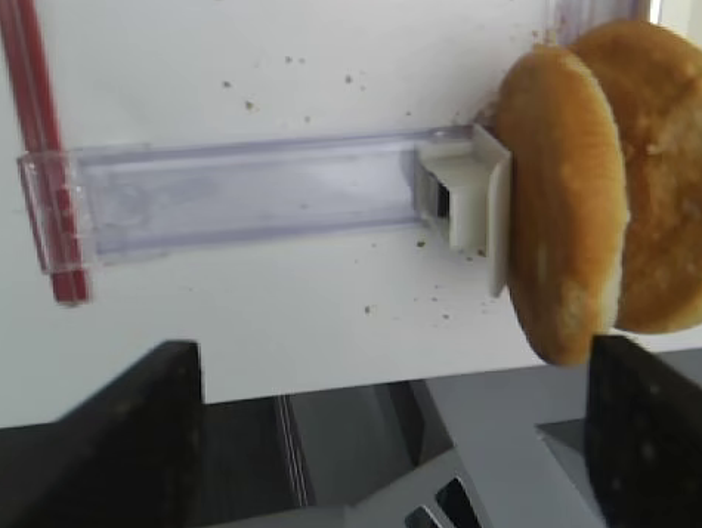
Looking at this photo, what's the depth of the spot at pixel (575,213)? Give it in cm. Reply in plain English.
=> About 16.3 centimeters.
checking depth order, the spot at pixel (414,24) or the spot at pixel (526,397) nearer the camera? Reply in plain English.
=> The spot at pixel (414,24) is in front.
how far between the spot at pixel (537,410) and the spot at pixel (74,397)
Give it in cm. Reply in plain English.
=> It's about 37.7 centimeters.
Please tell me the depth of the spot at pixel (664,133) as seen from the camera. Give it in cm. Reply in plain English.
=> 18.2 centimeters from the camera.
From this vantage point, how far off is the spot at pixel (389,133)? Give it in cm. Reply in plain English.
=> I'd estimate 24.0 centimeters.
